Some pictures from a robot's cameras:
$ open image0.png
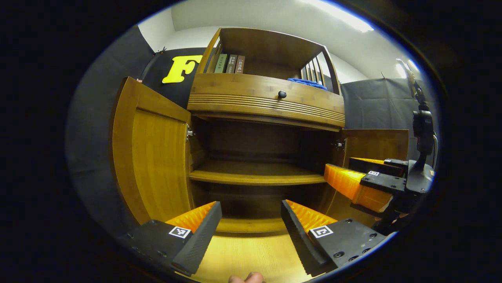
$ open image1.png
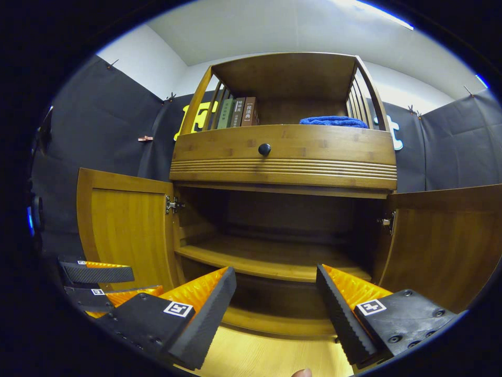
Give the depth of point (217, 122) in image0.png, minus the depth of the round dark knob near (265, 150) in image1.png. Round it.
39 centimeters
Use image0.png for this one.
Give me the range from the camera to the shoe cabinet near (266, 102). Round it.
36 centimeters
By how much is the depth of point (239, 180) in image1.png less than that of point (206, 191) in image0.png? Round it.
31 centimeters
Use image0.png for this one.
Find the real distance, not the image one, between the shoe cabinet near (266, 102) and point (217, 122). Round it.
43 centimeters
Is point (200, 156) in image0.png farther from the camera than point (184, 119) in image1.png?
Yes
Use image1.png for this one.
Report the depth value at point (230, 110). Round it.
62 centimeters
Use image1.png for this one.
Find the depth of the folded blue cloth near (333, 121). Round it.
37 centimeters
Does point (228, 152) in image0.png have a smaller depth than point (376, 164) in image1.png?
No
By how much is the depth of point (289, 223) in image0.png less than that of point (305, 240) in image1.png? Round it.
53 centimeters
